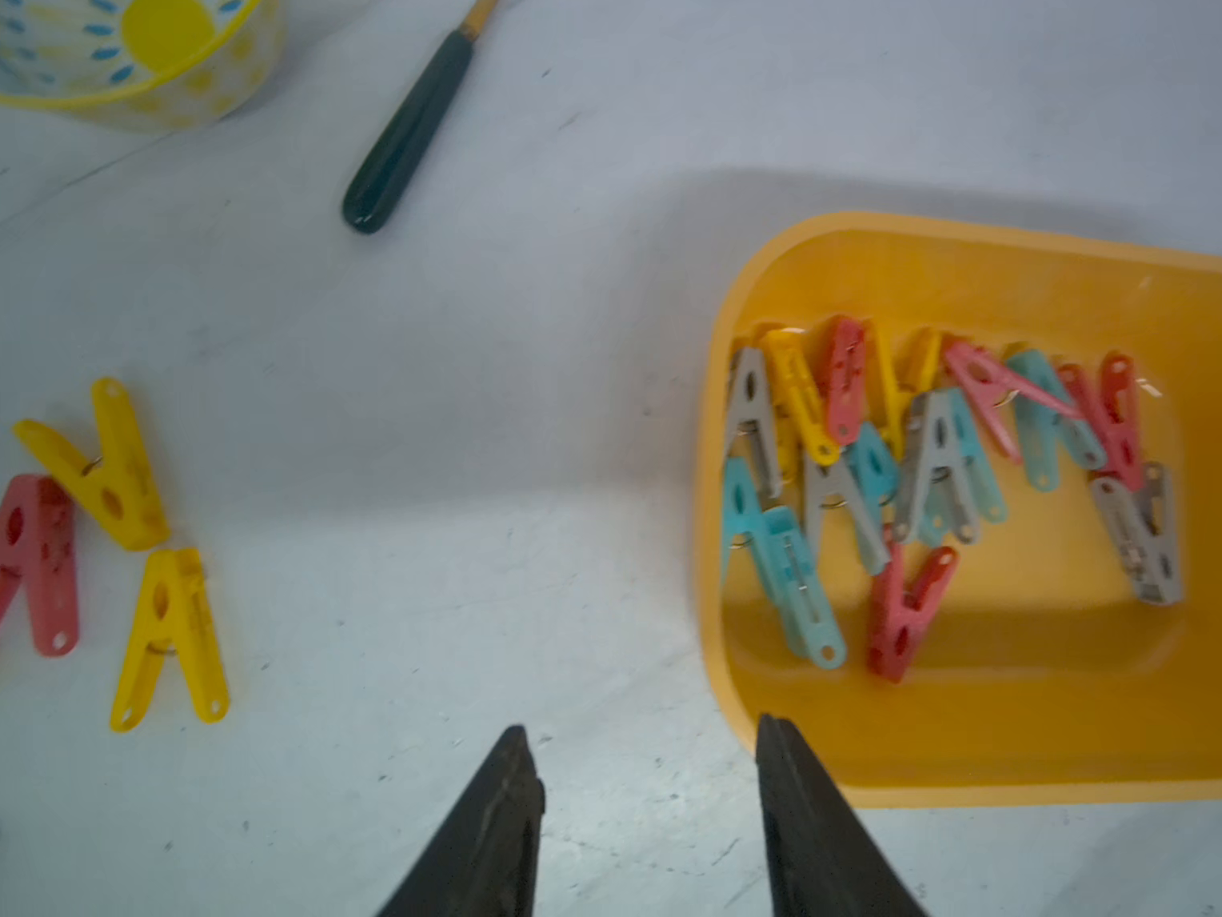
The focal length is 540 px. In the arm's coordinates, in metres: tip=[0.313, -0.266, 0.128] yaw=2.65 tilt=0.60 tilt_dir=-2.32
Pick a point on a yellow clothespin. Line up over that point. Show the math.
Yellow clothespin: at (109, 485)
Spot straight below the gripper: (580, 612)
Gap right in the image ≈ -0.157 m
Gap up in the image ≈ 0.045 m
Image right, in the arm's axes = (cos(yaw), sin(yaw)) = (cos(2.65), sin(2.65)) = (-0.882, 0.472)
Image up, in the arm's axes = (-sin(yaw), cos(yaw)) = (-0.472, -0.882)
Move = gap right × image right + gap up × image up = -0.157 × (-0.882, 0.472) + 0.045 × (-0.472, -0.882) = (0.117, -0.114) m
Target = tip + move = (0.313, -0.266) + (0.117, -0.114) = (0.430, -0.380) m
Distance to move = √(0.117² + (-0.114)²) = 0.163 m
Lined up already (within 0.02 m)? 0.163 ≥ 0.02, so no
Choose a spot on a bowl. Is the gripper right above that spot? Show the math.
Bowl: at (137, 42)
Spot straight below the gripper: (580, 612)
Gap right in the image ≈ -0.162 m
Gap up in the image ≈ 0.195 m
Image right, in the arm's axes = (cos(yaw), sin(yaw)) = (cos(2.65), sin(2.65)) = (-0.882, 0.472)
Image up, in the arm's axes = (-sin(yaw), cos(yaw)) = (-0.472, -0.882)
Move = gap right × image right + gap up × image up = -0.162 × (-0.882, 0.472) + 0.195 × (-0.472, -0.882) = (0.051, -0.248) m
Target = tip + move = (0.313, -0.266) + (0.051, -0.248) = (0.364, -0.514) m
Distance to move = √(0.051² + (-0.248)²) = 0.253 m
Lined up (within 0.02 m)? 0.253 ≥ 0.02, so no
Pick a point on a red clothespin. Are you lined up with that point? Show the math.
Red clothespin: at (29, 545)
Spot straight below the gripper: (580, 612)
Gap right in the image ≈ -0.178 m
Gap up in the image ≈ 0.027 m
Image right, in the arm's axes = (cos(yaw), sin(yaw)) = (cos(2.65), sin(2.65)) = (-0.882, 0.472)
Image up, in the arm's axes = (-sin(yaw), cos(yaw)) = (-0.472, -0.882)
Move = gap right × image right + gap up × image up = -0.178 × (-0.882, 0.472) + 0.027 × (-0.472, -0.882) = (0.144, -0.108) m
Target = tip + move = (0.313, -0.266) + (0.144, -0.108) = (0.457, -0.374) m
Distance to move = √(0.144² + (-0.108)²) = 0.180 m
Lined up (within 0.02 m)? 0.180 ≥ 0.02, so no
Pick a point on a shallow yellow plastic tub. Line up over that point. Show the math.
Shallow yellow plastic tub: at (1069, 691)
Spot straight below the gripper: (580, 612)
Gap right in the image ≈ 0.201 m
Gap up in the image ≈ -0.035 m
Image right, in the arm's axes = (cos(yaw), sin(yaw)) = (cos(2.65), sin(2.65)) = (-0.882, 0.472)
Image up, in the arm's axes = (-sin(yaw), cos(yaw)) = (-0.472, -0.882)
Move = gap right × image right + gap up × image up = 0.201 × (-0.882, 0.472) + (-0.035) × (-0.472, -0.882) = (-0.161, 0.126) m
Target = tip + move = (0.313, -0.266) + (-0.161, 0.126) = (0.152, -0.140) m
Distance to move = √((-0.161)² + 0.126²) = 0.204 m
Lined up already (within 0.02 m)? 0.204 ≥ 0.02, so no
